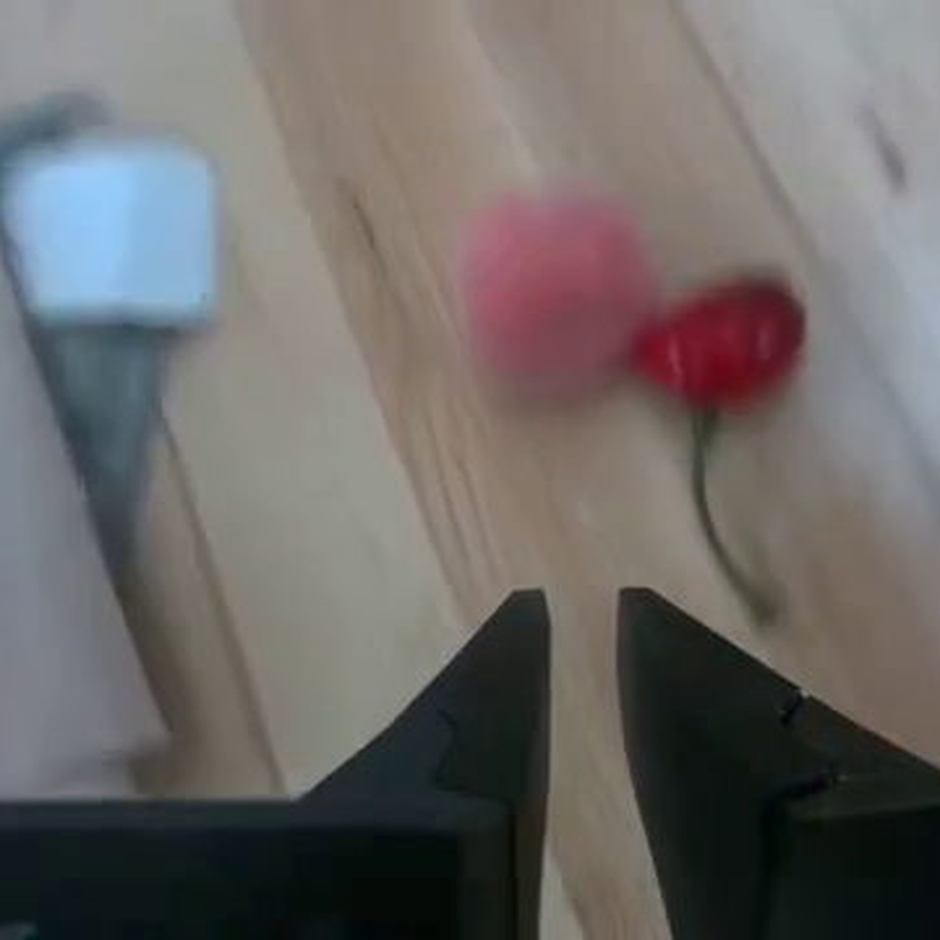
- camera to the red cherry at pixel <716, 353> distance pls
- about 12.1 cm
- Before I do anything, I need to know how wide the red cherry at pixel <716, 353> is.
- about 2.2 cm
